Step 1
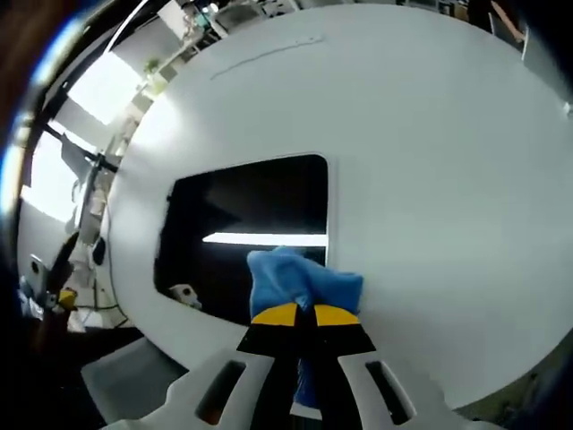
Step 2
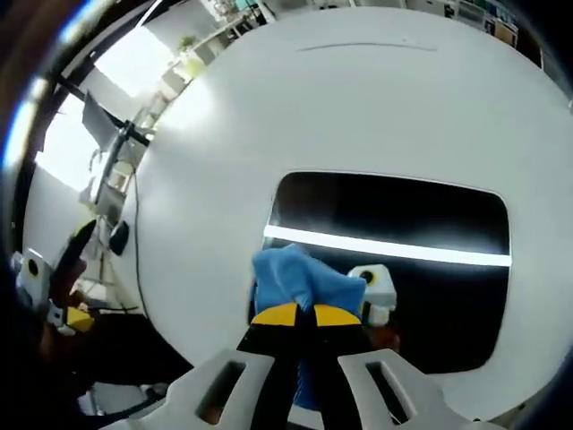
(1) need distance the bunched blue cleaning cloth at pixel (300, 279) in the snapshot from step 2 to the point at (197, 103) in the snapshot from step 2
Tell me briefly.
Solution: approx 48.9 cm
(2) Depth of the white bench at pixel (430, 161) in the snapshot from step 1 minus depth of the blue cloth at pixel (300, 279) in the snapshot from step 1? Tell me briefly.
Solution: Close to 2.2 cm.
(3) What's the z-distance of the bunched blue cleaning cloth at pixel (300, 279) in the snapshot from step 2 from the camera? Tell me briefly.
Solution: Roughly 11.1 cm from the viewpoint.
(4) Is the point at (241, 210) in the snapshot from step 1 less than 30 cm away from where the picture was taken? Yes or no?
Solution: yes
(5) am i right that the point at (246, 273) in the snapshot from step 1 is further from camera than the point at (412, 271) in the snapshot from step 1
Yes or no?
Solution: yes
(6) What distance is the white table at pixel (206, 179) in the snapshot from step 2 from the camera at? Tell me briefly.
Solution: Close to 23.5 cm.
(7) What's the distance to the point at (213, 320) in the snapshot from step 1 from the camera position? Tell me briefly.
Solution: I'd estimate 15.6 cm.
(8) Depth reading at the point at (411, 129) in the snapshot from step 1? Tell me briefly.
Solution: Looks like 14.7 cm.
